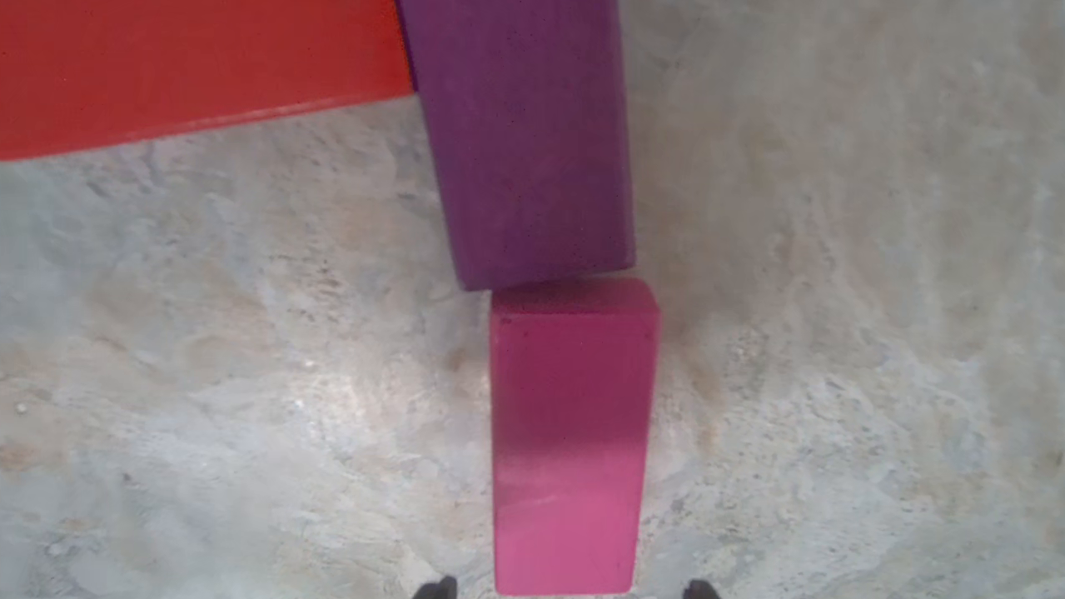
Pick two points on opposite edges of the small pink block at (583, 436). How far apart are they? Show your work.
Actual size ≈ 2.7 cm
Edges: (493, 438), (647, 435)
Size in the image = sqrt((647 - 493)^2 + (438 - 435)^2) = 154 px
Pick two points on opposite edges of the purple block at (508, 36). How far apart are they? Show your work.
Actual size ≈ 2.9 cm
Edges: (408, 50), (618, 22)
Size in the image = sqrt((618 - 408)^2 + (50 - 22)^2) = 212 px
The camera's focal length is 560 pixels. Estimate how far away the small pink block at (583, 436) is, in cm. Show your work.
Distance from the camera = focal length * actual size / size in the image = 560 * 2.7 / 154 = 9.8 cm
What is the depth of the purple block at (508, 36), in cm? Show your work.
Distance from the camera = focal length * actual size / size in the image = 560 * 2.9 / 212 = 7.7 cm
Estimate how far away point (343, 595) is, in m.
0.135
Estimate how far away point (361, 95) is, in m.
0.079
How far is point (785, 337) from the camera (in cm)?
11.4
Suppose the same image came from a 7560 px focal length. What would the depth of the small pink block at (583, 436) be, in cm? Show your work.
Distance from the camera = focal length * actual size / size in the image = 7560 * 2.7 / 154 = 132.5 cm
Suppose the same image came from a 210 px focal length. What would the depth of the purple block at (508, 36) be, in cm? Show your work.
Distance from the camera = focal length * actual size / size in the image = 210 * 2.9 / 212 = 2.9 cm
